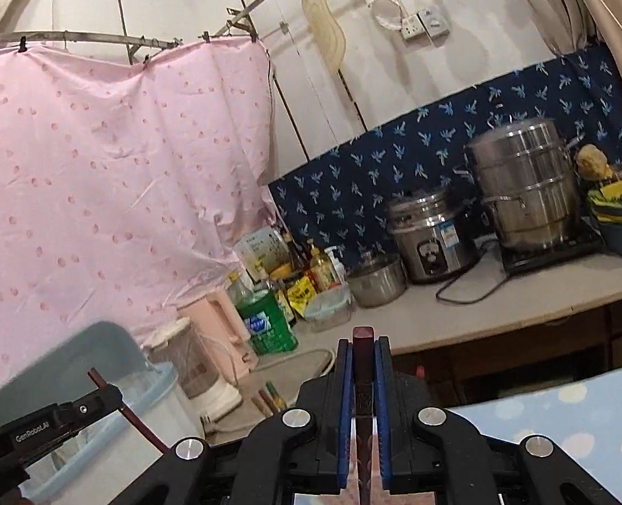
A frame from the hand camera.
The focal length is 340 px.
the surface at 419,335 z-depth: 0.739 m
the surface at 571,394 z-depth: 0.375 m
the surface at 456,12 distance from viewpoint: 0.992 m
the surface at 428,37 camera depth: 1.074 m
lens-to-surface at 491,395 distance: 0.983 m
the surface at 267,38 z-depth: 1.343 m
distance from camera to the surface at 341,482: 0.063 m
